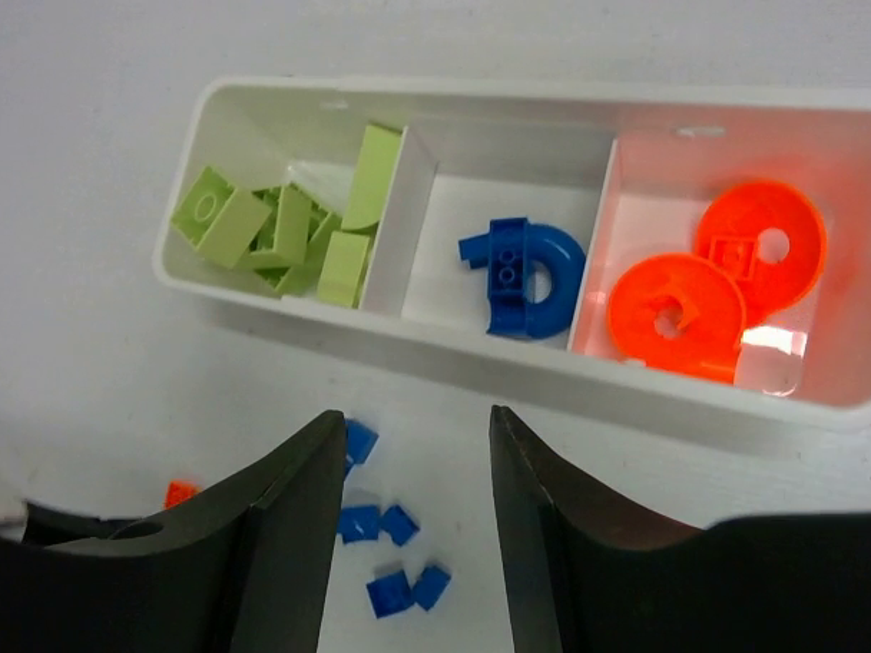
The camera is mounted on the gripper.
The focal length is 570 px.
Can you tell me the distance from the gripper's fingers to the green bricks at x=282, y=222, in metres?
0.134
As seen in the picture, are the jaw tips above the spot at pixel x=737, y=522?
yes
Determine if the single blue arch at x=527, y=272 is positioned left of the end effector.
no
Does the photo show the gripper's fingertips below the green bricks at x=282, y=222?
yes
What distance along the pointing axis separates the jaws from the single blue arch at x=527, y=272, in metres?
0.088
